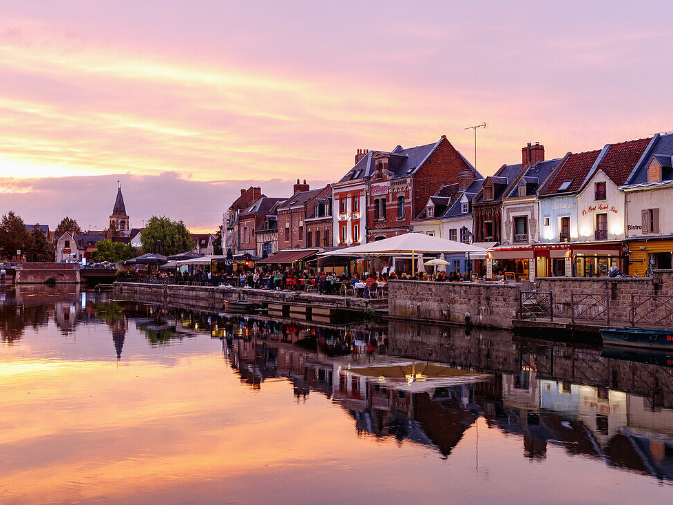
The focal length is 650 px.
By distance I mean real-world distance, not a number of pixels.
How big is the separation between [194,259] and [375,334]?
37738 mm

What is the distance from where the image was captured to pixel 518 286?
1057 inches

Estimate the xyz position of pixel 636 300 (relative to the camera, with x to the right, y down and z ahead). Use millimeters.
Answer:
(10775, 1705, 23165)

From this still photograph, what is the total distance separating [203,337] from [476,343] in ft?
39.8

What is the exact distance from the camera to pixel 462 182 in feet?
168

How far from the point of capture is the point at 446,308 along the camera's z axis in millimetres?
29586

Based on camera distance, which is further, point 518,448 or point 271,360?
point 271,360

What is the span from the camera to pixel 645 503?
8.31 meters

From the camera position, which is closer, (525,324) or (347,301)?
(525,324)

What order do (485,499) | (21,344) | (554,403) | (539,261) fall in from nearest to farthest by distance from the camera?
(485,499) < (554,403) < (21,344) < (539,261)

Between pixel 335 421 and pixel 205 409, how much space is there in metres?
2.92

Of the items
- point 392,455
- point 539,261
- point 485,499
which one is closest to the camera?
point 485,499

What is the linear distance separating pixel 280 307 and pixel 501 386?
2505cm

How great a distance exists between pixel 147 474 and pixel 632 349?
1727 centimetres

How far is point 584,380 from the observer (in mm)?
16777

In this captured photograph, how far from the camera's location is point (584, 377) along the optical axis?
1715 centimetres

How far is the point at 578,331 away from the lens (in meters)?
24.0

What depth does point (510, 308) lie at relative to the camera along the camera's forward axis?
2658 cm

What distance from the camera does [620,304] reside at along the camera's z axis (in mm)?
23777

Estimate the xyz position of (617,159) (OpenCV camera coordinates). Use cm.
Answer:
(1750, -579, 4021)

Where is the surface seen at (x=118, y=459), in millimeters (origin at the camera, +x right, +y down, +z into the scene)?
(-3421, 3249, 10215)

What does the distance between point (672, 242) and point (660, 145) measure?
7.13 m

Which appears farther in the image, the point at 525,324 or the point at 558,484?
the point at 525,324
